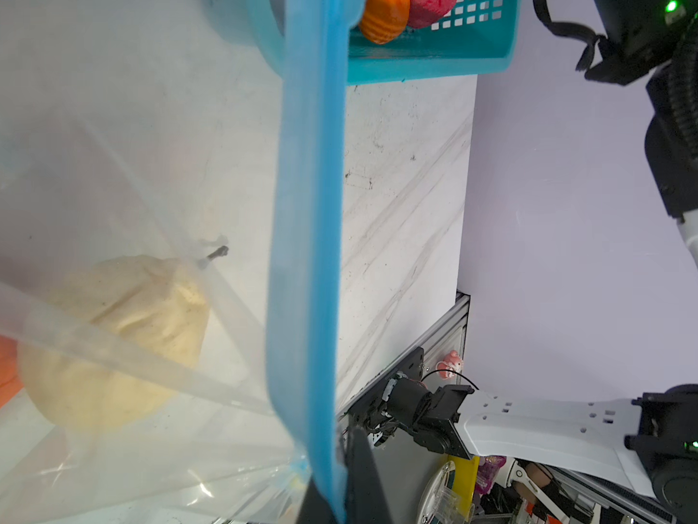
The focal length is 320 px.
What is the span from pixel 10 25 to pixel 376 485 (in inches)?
9.86

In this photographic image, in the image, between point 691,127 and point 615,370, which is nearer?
point 691,127

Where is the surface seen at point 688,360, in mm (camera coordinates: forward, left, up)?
(543, -569, -154)

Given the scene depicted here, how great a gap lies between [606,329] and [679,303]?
11.1 cm

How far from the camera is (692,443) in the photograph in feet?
0.81

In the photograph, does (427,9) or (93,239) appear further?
(427,9)

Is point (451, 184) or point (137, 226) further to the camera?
point (451, 184)

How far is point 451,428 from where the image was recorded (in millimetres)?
432

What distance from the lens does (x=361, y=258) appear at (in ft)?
1.37

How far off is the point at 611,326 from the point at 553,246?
170 millimetres

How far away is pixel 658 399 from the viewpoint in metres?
0.29

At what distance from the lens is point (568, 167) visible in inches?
22.06

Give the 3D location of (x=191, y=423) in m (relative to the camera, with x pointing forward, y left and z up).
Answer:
(0.284, 0.138, -0.132)

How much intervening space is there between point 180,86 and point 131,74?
0.095ft

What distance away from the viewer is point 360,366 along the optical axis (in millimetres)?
472

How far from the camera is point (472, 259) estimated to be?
72.6cm

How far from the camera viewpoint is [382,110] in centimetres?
38.6

